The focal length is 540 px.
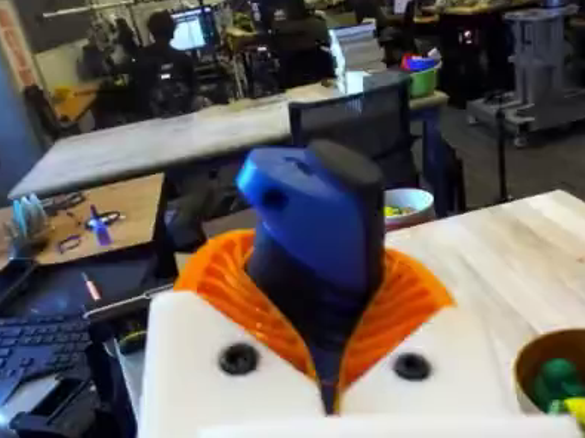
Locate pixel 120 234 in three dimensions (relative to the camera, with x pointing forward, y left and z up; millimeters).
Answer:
(1535, 475, -43)

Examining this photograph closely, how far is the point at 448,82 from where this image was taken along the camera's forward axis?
487.7 cm

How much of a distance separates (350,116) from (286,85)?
4.429 ft

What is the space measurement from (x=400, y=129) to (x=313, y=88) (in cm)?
90.6

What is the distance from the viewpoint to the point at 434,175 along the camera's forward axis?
8.023 feet

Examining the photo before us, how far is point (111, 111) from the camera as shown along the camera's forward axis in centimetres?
423.7

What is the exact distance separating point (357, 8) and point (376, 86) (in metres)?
3.171

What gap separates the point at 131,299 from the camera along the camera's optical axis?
316 mm

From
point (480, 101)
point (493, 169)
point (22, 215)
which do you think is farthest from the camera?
point (480, 101)

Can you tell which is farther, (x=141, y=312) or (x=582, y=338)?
(x=582, y=338)

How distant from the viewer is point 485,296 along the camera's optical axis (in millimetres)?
767

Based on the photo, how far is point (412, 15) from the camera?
4.853 metres

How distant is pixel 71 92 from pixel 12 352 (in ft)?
14.994

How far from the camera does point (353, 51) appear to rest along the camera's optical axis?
2468 millimetres

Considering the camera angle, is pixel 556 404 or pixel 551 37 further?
pixel 551 37

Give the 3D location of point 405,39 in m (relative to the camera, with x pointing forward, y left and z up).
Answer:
(4.929, -1.039, 1.661)

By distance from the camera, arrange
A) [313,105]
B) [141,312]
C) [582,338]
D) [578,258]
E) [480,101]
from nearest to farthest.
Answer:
[141,312] < [582,338] < [578,258] < [313,105] < [480,101]

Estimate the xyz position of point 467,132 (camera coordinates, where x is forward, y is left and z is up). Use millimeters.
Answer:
(4360, -1432, 711)

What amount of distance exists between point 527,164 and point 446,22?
1.809 metres

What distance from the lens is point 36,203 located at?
1.596m

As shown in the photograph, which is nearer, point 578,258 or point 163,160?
point 578,258

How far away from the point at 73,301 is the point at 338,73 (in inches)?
74.24

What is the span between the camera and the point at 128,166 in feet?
7.293
